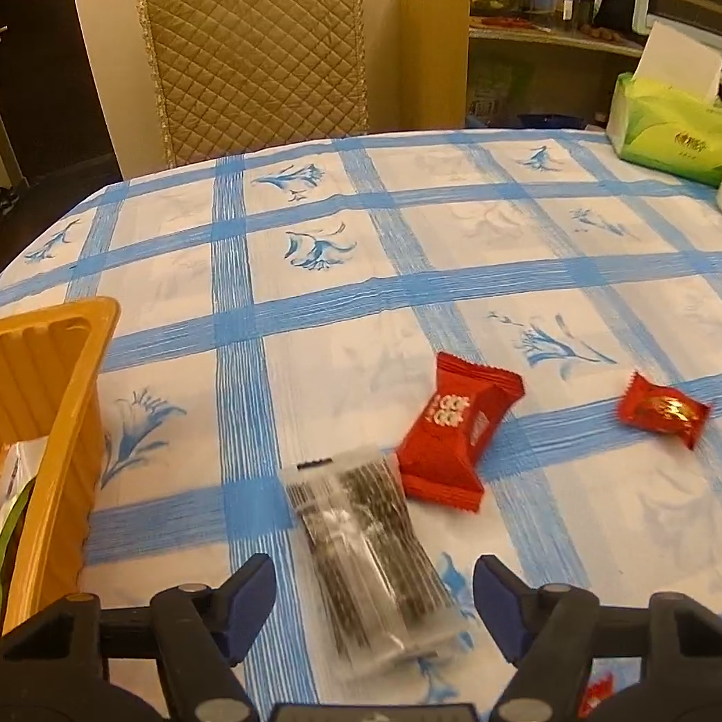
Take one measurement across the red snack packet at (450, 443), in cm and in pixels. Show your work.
Real size ≈ 6.6 cm
Edge pixels: (427, 503), (483, 364)
Size in pixels = √((483 - 427)² + (503 - 364)²) = 150 px
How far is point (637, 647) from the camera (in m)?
0.080
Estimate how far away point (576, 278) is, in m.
0.305
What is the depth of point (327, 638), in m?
0.183
